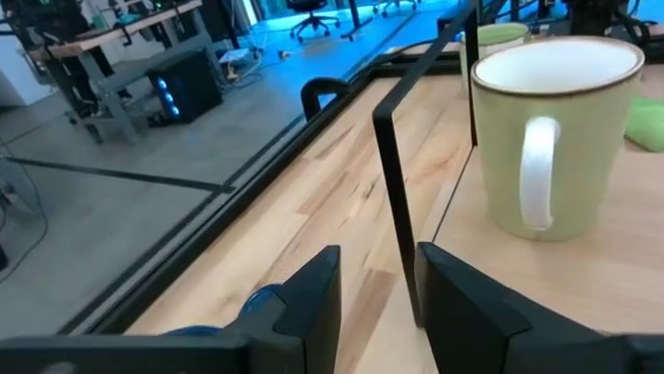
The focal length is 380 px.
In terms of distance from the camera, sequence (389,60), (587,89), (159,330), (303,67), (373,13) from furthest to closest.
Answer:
(373,13), (303,67), (389,60), (159,330), (587,89)

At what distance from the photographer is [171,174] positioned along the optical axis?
267.0 cm

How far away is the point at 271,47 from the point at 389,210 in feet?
16.27

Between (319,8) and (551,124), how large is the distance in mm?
5397

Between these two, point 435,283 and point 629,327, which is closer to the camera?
point 435,283

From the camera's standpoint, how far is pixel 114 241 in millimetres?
2132

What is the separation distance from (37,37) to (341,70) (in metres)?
2.54

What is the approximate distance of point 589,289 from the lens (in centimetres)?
23.3

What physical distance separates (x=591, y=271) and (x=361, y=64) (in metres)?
3.62

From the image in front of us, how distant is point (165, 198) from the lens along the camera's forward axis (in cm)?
239.5

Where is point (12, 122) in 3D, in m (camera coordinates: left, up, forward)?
(4.112, 0.833, 4.981)

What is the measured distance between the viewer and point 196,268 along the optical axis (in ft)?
1.36

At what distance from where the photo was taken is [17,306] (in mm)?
1861

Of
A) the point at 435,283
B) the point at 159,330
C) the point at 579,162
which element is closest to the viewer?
the point at 435,283

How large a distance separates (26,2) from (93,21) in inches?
18.37

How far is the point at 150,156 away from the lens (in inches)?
118.89

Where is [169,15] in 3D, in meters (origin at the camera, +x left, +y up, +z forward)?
(1.407, 1.479, 3.343)

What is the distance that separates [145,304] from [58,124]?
16.478ft

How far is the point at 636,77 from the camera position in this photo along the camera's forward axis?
205 millimetres

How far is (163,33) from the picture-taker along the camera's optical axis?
3917 millimetres

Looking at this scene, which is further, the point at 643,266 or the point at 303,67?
the point at 303,67

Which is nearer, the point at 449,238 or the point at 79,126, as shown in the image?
the point at 449,238

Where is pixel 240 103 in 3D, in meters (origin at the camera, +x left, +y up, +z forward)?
(0.849, 0.773, 3.568)
